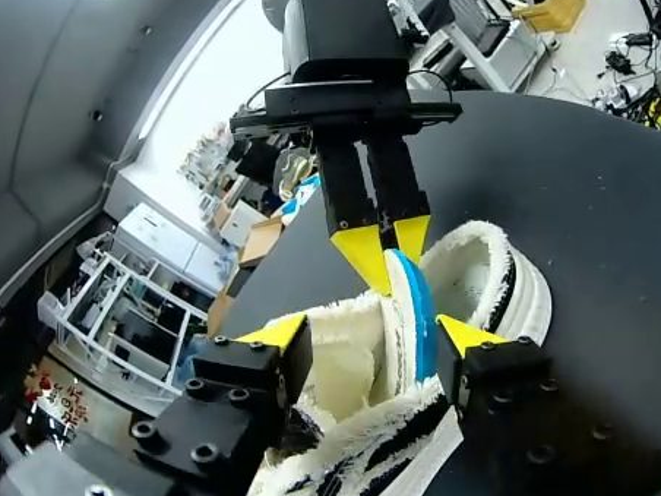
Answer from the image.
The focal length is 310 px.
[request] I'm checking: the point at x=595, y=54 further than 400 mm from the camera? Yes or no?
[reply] yes
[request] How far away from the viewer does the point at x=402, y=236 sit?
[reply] 150 mm
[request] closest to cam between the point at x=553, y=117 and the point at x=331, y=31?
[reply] the point at x=331, y=31
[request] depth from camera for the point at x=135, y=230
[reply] 3624 mm
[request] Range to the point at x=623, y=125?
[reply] 120 mm
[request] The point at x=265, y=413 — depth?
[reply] 71 mm
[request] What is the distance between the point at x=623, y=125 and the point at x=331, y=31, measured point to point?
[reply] 196 mm
